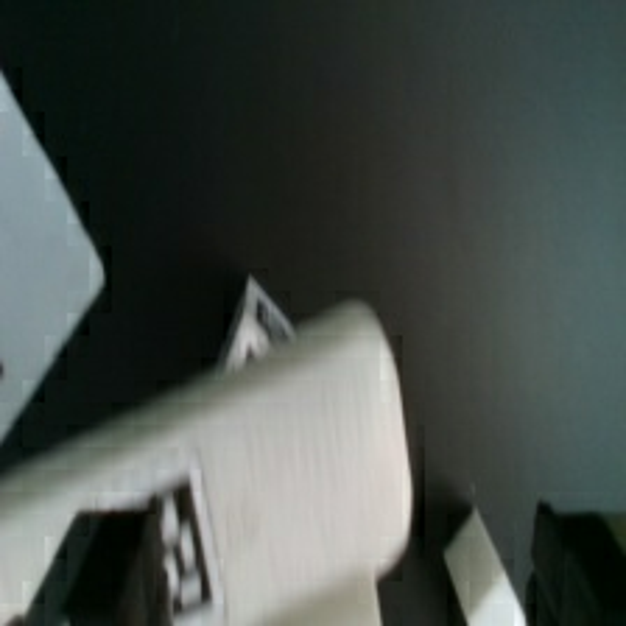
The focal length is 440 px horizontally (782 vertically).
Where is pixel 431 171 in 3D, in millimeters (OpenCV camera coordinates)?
(50, -34, 195)

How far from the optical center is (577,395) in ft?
0.710

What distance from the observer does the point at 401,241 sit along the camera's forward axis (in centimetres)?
19.8

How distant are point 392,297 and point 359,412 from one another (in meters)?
0.098

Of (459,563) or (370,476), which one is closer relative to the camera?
(370,476)

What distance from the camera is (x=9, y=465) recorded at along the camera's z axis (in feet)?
0.653

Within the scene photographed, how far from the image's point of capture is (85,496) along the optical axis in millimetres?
105

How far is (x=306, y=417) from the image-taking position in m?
0.107

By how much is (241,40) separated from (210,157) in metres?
0.030

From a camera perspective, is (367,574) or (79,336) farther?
(79,336)

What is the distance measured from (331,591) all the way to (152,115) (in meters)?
0.130

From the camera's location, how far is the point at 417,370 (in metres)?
0.208

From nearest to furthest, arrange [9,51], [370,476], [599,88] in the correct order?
1. [370,476]
2. [9,51]
3. [599,88]

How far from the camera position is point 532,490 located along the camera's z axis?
0.222 m

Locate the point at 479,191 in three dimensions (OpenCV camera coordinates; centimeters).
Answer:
(7.2, -2.9, 19.8)

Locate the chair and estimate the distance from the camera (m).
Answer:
[252, 462], 0.107 m

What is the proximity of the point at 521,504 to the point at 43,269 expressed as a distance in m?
0.230

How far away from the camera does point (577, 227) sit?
0.204m
